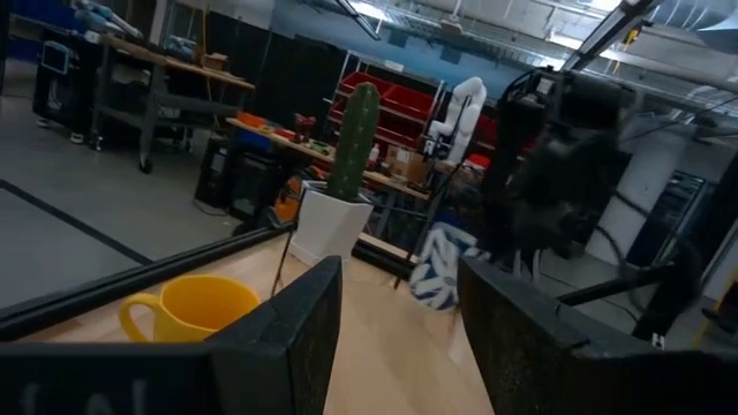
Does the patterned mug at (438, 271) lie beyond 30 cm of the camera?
Yes.
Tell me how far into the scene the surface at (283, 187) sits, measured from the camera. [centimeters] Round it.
About 340 cm.
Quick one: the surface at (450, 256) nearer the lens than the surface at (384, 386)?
No.
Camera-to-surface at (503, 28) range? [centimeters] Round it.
About 474 cm.
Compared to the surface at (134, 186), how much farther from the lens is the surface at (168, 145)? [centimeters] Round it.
About 157 cm.
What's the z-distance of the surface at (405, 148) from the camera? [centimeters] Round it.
About 331 cm.
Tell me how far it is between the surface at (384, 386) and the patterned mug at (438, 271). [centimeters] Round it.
About 18 cm.
